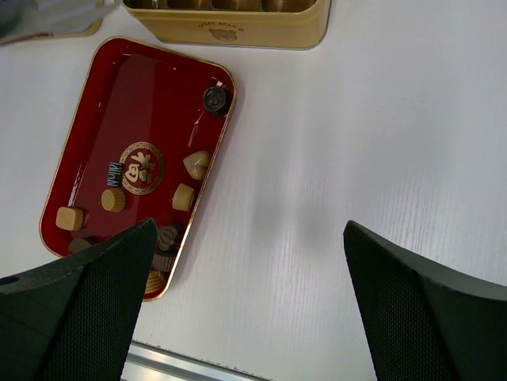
If the robot picked up the gold tin at <272, 29>, it would carry it to the red tray at <141, 105> by moving it to the left in the frame.
Looking at the image, the red tray at <141, 105> is positioned relative to the gold tin at <272, 29> in this vertical direction: down.
